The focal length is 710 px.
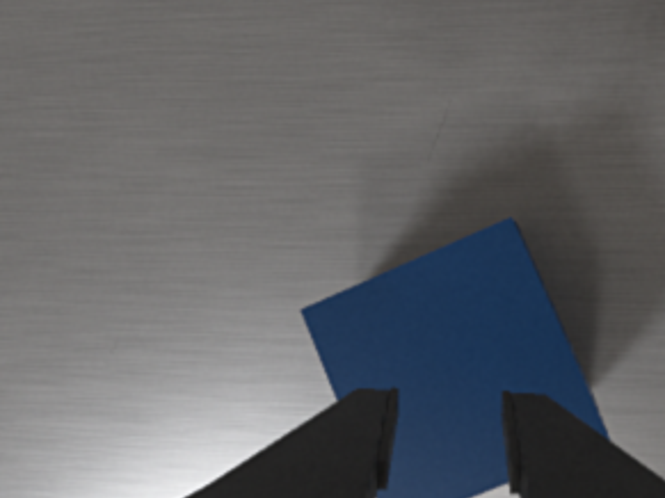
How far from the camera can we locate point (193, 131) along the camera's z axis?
210 millimetres

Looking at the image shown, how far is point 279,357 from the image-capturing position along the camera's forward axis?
0.203m

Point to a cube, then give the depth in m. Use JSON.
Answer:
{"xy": [451, 362], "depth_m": 0.143}

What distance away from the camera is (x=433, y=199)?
0.626 ft

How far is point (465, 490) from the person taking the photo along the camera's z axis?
0.142 meters

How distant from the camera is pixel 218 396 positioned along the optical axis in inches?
8.21

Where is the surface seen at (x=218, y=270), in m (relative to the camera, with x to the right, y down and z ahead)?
(-0.031, 0.006, 0.208)

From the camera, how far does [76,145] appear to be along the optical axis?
22.0 centimetres

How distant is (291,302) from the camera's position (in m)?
0.202

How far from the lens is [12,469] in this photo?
22.6cm
